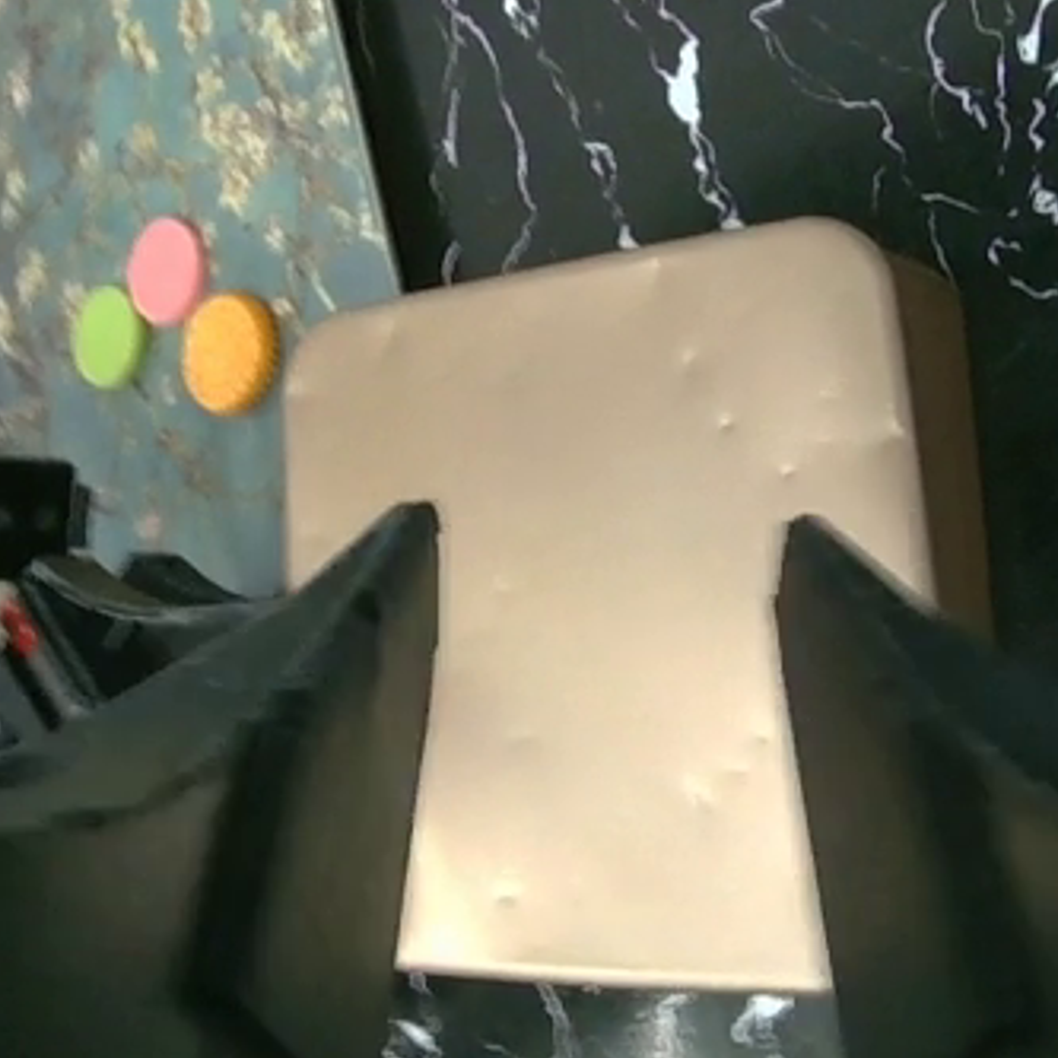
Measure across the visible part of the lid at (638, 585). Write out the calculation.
True span ≈ 18.4 cm
Edge pixels: (608, 258), (675, 989)
Apparent span = sqrt((675 - 608)^2 + (989 - 258)^2) = 734 px
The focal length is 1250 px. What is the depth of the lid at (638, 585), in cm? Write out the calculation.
Depth = focal length * true span / apparent span = 1250 * 18.4 / 734 = 31.3 cm
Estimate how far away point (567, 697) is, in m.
0.327
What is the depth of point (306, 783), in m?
0.086
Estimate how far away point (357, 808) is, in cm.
10.2
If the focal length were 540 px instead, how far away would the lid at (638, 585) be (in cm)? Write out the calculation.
Depth = focal length * true span / apparent span = 540 * 18.4 / 734 = 13.5 cm
